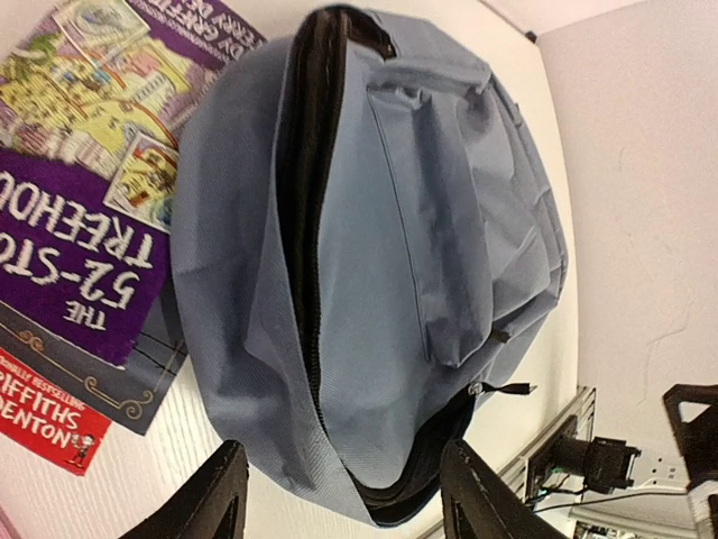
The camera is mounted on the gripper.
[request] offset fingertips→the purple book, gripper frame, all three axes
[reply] left 4.6 inches / up 4.1 inches / forward 4.1 inches
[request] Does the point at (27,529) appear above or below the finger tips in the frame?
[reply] below
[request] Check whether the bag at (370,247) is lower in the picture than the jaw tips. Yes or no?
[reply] no
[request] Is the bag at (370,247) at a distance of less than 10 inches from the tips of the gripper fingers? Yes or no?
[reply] yes
